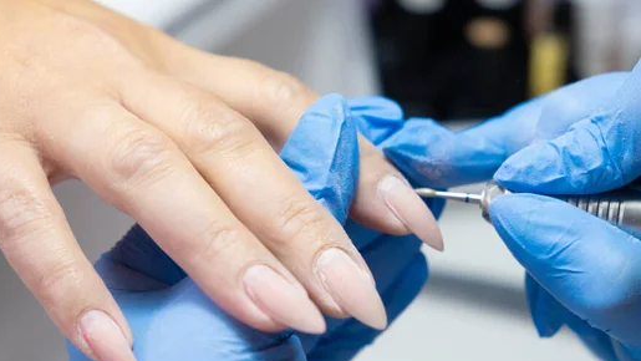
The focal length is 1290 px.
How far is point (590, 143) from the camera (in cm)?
23.7
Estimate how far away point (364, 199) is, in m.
0.253
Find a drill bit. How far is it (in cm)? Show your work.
Pixel: (449, 196)
Endpoints: (416, 191), (482, 199)
Span in the image = sqrt((482 - 416)^2 + (199 - 191)^2) = 66 px
True span ≈ 1.3 cm
Depth = focal length * true span / span in the image = 1290 * 1.3 / 66 = 25.4 cm
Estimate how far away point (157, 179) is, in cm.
22.7
